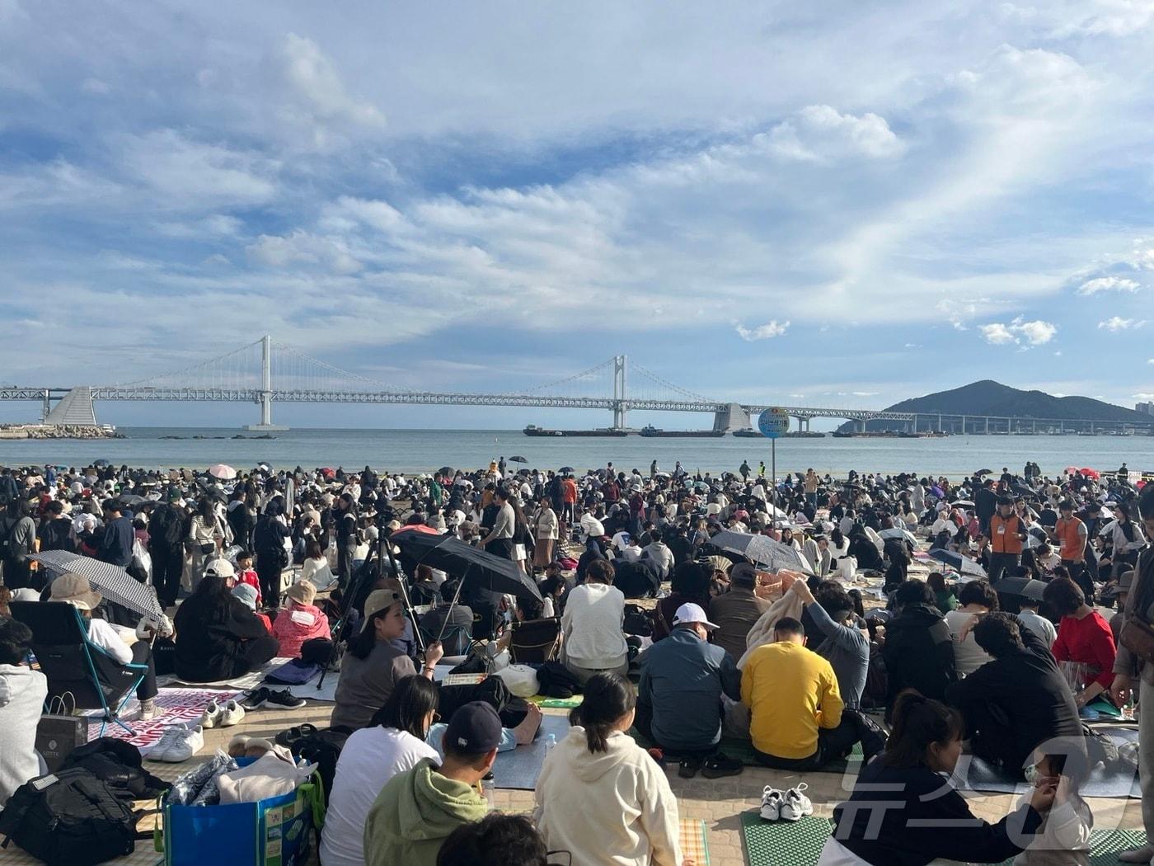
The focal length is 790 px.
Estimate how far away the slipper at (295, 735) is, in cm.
371.3
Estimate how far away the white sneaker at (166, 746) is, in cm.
435.5
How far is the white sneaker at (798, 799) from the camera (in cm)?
369.5
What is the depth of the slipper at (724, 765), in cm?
417.2
